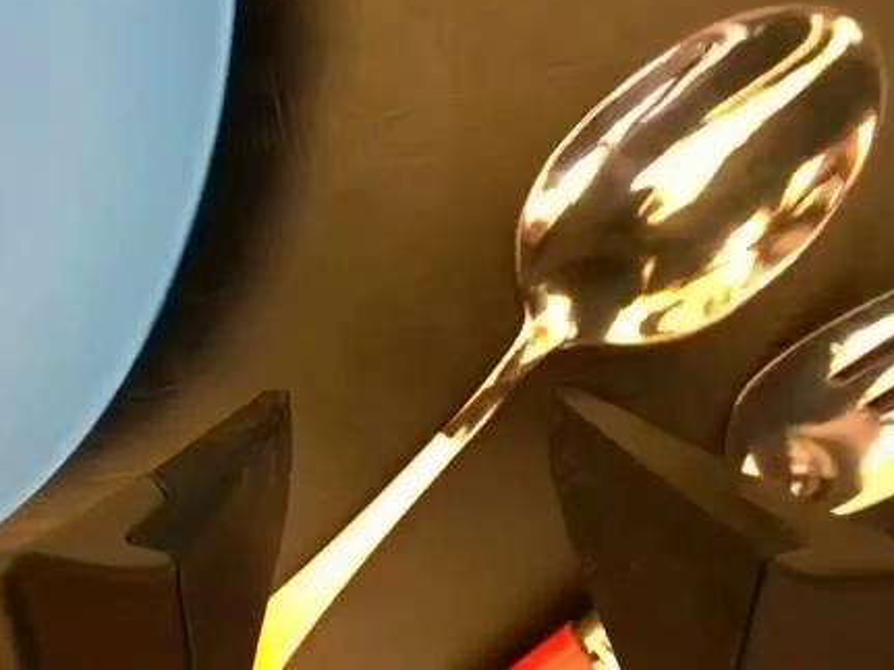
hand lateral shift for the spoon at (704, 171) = 3.8 centimeters right
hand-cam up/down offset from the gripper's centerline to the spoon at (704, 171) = 4.1 centimeters up
